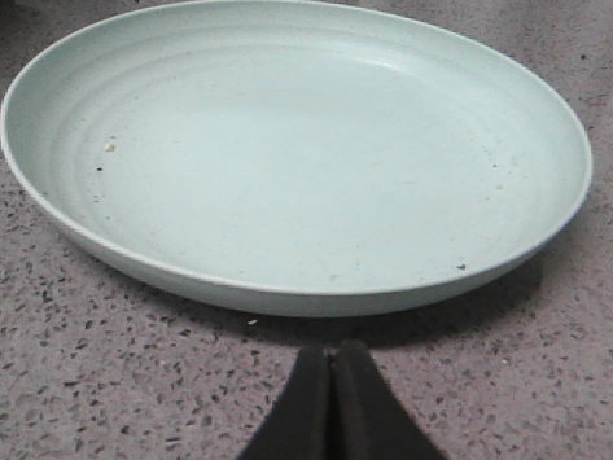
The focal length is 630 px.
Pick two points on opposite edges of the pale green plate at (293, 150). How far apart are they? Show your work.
True size ≈ 18.1 cm
Edge pixels: (0, 139), (591, 176)
Apparent size = √((591 - 0)² + (176 - 139)²) = 592 px
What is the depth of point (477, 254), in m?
0.21
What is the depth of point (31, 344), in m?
0.17
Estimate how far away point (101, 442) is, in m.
0.15
